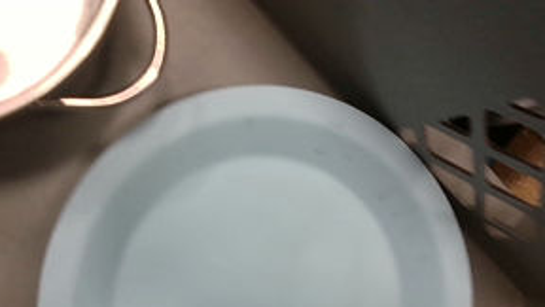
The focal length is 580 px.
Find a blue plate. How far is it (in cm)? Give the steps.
Pixel: (243, 275)
Edge pixels: (44, 270), (468, 270)
Apparent size = 468 - 44 = 424 px
True size ≈ 16.1 cm
Depth = focal length * true size / apparent size = 580 * 16.1 / 424 = 22.0 cm
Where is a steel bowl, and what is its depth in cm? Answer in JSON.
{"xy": [16, 54], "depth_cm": 20.3}
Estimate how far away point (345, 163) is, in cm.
22.6
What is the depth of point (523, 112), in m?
0.161
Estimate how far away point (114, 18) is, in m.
0.211
